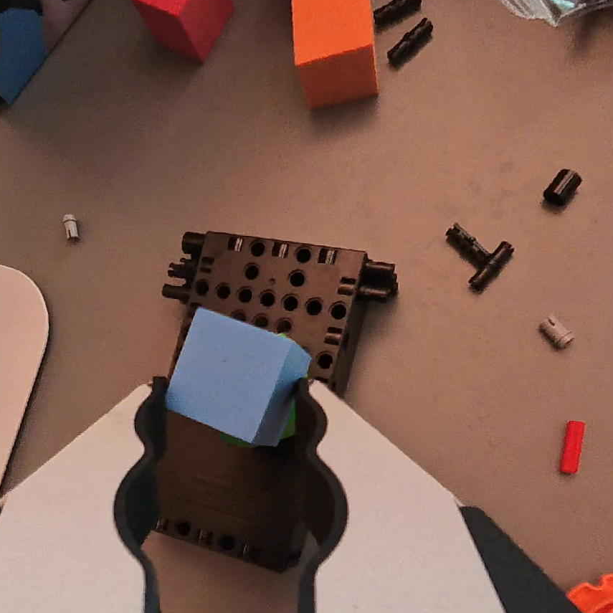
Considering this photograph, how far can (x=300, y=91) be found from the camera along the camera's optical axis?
24.5 centimetres

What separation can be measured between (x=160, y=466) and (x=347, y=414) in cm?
9.5

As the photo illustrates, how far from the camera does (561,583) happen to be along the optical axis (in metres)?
0.172

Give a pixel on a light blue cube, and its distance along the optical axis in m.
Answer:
[232, 384], 0.134 m

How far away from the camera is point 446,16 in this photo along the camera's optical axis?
0.786 feet

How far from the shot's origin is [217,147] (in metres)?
0.247

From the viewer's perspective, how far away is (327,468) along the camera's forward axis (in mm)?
99

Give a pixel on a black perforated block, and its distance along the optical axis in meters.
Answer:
[277, 292], 0.196 meters

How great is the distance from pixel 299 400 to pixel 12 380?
0.166 metres

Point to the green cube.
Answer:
(291, 429)

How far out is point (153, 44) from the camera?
268 millimetres

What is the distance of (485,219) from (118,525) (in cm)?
16.9

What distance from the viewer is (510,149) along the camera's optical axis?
21.9 cm

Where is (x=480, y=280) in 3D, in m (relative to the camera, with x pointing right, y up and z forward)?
(0.054, 0.005, 0.202)

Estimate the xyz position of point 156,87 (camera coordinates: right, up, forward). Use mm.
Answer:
(-64, 86, 262)

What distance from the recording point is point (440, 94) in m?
0.231
